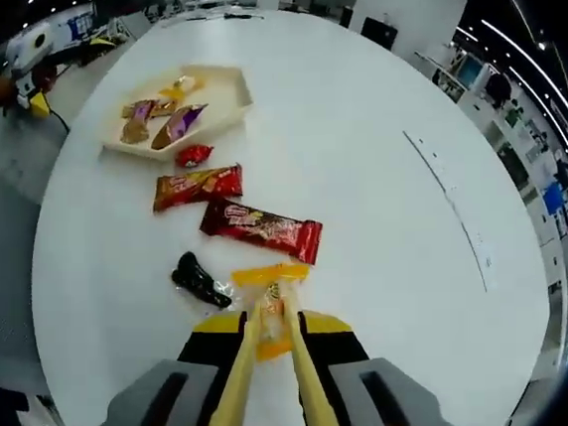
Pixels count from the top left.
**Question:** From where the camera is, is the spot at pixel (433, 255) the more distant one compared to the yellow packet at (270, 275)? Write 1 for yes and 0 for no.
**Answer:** 1

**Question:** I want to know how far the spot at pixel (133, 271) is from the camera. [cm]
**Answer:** That's 13.8 cm.

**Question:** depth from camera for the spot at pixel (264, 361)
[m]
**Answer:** It's about 0.124 m away.

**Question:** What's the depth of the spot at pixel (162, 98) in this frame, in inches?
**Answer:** It's roughly 9.0 in from the lens.

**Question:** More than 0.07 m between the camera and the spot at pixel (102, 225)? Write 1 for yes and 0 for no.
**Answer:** 1

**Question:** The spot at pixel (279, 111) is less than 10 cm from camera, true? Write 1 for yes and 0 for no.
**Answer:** 0

